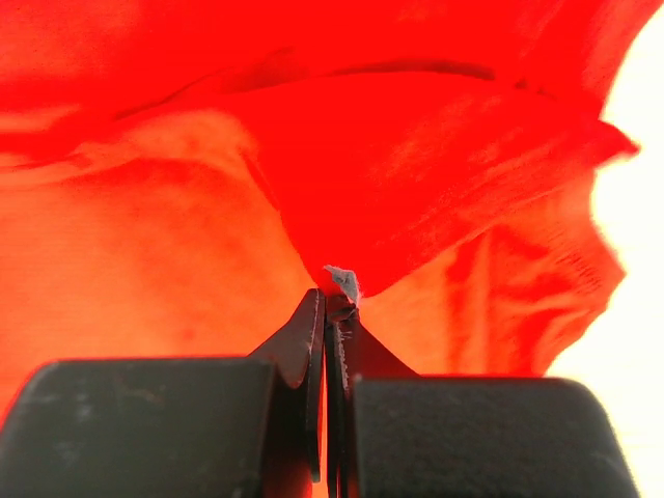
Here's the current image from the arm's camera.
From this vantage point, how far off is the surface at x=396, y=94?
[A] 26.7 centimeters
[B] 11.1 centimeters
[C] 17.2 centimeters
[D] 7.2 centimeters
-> C
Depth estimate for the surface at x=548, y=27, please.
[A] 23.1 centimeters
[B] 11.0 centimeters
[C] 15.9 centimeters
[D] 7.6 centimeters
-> C
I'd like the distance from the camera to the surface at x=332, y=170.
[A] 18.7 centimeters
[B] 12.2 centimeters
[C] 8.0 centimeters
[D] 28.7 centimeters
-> A
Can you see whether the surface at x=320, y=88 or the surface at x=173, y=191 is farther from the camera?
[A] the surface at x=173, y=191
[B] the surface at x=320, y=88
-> A
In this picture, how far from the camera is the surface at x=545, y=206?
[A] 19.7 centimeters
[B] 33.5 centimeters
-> A
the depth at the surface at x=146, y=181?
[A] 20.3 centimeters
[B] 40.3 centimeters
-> A
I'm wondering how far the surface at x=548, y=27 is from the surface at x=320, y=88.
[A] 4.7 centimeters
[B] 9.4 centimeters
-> B
